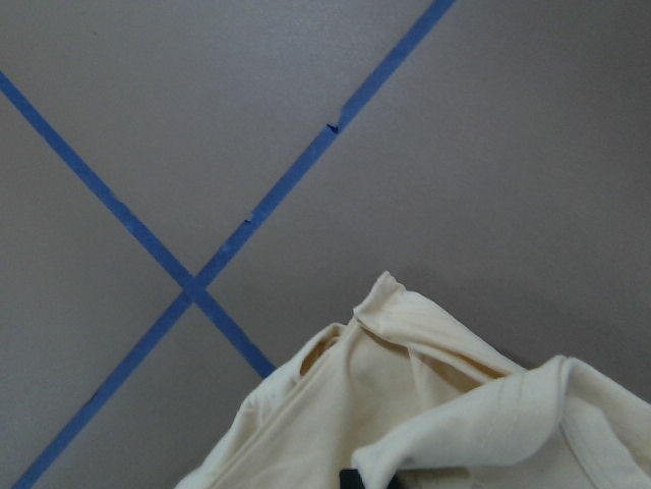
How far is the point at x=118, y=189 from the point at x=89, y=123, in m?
0.055

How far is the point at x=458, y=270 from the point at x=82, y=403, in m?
0.242

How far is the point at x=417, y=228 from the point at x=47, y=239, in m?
0.246

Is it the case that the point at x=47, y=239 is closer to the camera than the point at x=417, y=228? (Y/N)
N

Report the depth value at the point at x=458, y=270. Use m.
0.247

